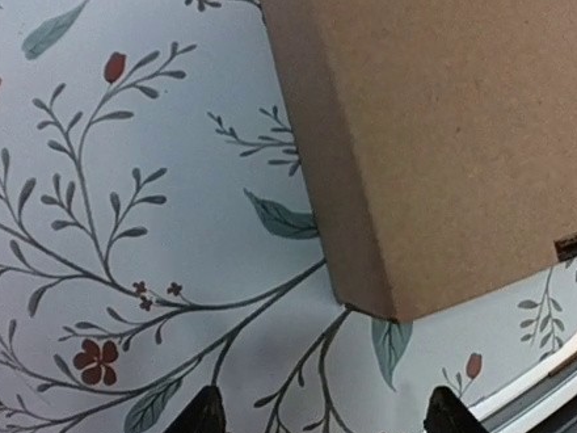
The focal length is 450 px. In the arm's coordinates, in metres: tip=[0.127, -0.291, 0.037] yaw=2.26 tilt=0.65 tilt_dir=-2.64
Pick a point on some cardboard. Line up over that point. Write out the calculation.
Cardboard: pixel (493, 118)
Spot straight below the gripper: (310, 377)
Error right in the image ~ 0.028 m
Error up in the image ~ 0.061 m
Image right, in the arm's axes = (cos(yaw), sin(yaw)) = (cos(2.26), sin(2.26)) = (-0.636, 0.772)
Image up, in the arm's axes = (-sin(yaw), cos(yaw)) = (-0.772, -0.636)
Move = error right * image right + error up * image up = 0.028 * (-0.636, 0.772) + 0.061 * (-0.772, -0.636) = (-0.065, -0.017) m
New position = tip + move = (0.127, -0.291) + (-0.065, -0.017) = (0.062, -0.308) m
Length of the move = sqrt((-0.065)**2 + (-0.017)**2) = 0.067 m
Already lined up (within 0.02 m)? 0.067 >= 0.02, so no
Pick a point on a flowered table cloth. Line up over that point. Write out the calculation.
Flowered table cloth: pixel (114, 246)
Spot straight below the gripper: (310, 377)
Error right in the image ~ -0.061 m
Error up in the image ~ 0.039 m
Image right, in the arm's axes = (cos(yaw), sin(yaw)) = (cos(2.26), sin(2.26)) = (-0.636, 0.772)
Image up, in the arm's axes = (-sin(yaw), cos(yaw)) = (-0.772, -0.636)
Move = error right * image right + error up * image up = -0.061 * (-0.636, 0.772) + 0.039 * (-0.772, -0.636) = (0.009, -0.072) m
New position = tip + move = (0.127, -0.291) + (0.009, -0.072) = (0.136, -0.363) m
Length of the move = sqrt(0.009**2 + (-0.072)**2) = 0.073 m
Already lined up (within 0.02 m)? 0.073 >= 0.02, so no
